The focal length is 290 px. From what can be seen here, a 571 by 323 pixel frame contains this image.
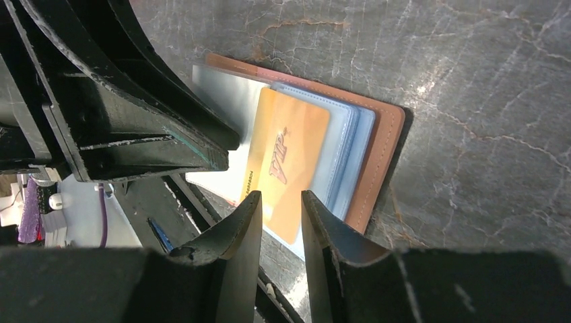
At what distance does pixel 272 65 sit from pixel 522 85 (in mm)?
131

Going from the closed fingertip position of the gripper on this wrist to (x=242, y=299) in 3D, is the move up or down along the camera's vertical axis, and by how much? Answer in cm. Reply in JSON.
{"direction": "down", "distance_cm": 2.1}

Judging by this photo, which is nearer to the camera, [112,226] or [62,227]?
[112,226]

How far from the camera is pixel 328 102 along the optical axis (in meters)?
0.149

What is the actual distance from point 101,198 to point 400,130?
18.45 inches

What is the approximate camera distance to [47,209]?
0.715 m

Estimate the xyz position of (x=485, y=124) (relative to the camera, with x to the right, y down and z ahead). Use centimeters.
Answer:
(8.0, -1.5, 11.4)

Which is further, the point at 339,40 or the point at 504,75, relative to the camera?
the point at 339,40

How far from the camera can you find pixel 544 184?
0.342 feet

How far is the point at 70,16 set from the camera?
5.36 inches

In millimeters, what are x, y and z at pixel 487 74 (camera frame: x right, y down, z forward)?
(79, -34, 112)

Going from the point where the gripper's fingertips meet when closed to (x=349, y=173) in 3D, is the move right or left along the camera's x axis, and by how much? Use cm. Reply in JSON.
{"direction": "right", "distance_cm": 3.4}

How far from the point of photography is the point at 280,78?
17.9cm

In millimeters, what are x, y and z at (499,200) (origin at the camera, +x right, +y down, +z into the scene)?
(85, 15, 114)

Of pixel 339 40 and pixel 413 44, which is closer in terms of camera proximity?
pixel 413 44

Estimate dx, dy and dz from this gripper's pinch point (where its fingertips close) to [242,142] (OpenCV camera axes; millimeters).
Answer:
(-27, -31, 51)

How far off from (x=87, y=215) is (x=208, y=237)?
0.597 metres

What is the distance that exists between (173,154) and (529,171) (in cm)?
16.9

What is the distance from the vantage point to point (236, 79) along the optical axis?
0.645 feet

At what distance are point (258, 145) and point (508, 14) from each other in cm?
13.6

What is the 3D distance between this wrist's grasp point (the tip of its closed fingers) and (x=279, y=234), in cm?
4.8

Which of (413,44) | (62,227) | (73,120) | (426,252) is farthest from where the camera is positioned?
(62,227)

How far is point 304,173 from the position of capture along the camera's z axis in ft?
0.541

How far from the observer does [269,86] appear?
177 mm

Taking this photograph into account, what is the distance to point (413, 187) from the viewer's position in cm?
13.6

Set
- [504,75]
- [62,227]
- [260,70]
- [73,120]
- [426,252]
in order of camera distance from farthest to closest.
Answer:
[62,227] > [260,70] > [73,120] > [504,75] > [426,252]

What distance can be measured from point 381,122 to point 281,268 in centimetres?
12.4
